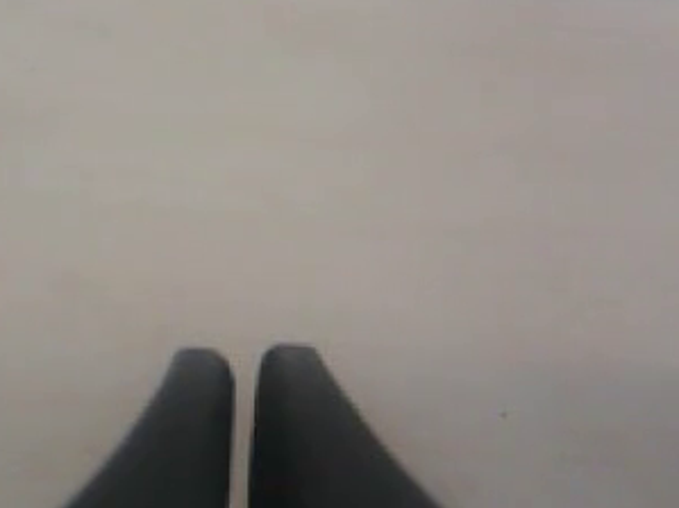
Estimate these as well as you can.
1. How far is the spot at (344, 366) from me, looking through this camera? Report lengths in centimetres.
41.4 cm.
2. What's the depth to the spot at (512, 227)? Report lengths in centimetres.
50.3 cm.
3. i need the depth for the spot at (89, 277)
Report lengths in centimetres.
43.2 cm.
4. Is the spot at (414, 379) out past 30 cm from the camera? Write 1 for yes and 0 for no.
1
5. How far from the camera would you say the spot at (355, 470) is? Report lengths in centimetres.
9.1 cm.
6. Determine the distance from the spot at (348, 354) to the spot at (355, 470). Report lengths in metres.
0.329 m.
